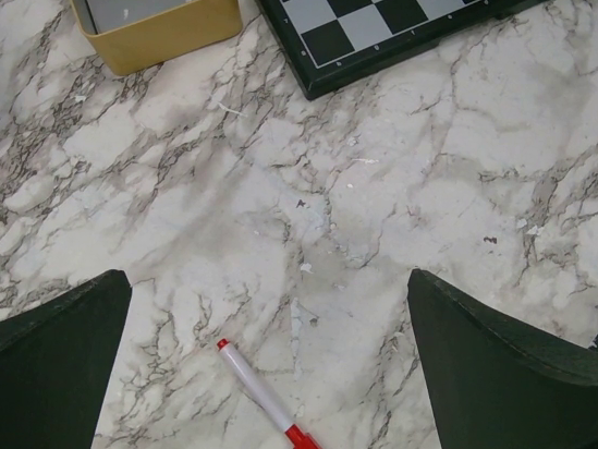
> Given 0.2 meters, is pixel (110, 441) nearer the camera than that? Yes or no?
no
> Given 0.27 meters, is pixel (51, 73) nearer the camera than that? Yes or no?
no
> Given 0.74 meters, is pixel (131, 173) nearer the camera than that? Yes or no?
yes
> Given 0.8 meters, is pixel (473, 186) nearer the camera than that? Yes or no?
yes
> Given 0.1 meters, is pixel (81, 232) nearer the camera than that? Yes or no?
no
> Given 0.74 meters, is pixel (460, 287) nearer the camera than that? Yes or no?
yes
